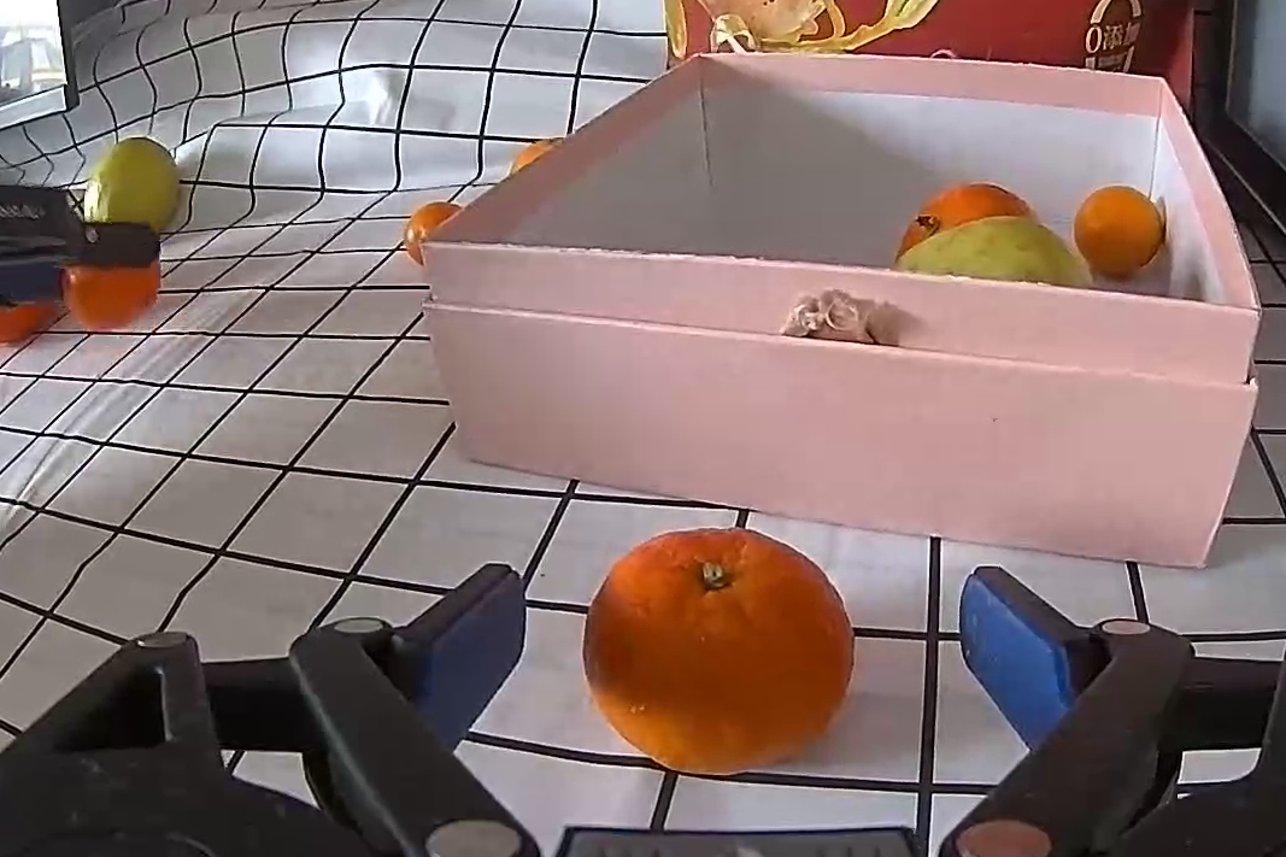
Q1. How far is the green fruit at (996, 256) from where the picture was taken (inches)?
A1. 8.2 in

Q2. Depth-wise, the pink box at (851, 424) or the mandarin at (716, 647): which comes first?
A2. the mandarin

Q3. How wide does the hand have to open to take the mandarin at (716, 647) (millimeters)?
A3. 42 mm

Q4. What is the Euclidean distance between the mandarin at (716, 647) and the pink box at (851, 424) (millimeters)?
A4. 83 mm

